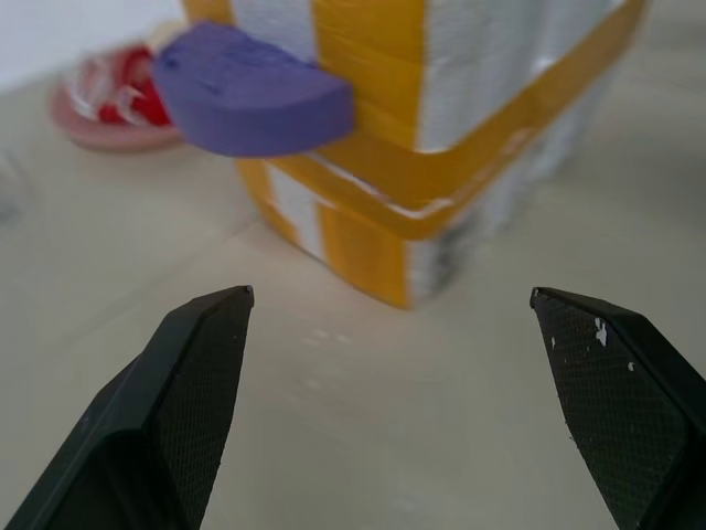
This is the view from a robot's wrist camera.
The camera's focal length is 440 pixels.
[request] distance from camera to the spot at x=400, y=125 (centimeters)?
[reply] About 16.0 cm
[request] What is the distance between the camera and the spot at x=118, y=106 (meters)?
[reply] About 0.413 m
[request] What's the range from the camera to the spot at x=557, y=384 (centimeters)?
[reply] About 9.2 cm
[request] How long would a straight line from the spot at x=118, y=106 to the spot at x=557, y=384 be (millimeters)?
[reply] About 455 mm
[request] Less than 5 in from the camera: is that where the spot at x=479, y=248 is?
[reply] No
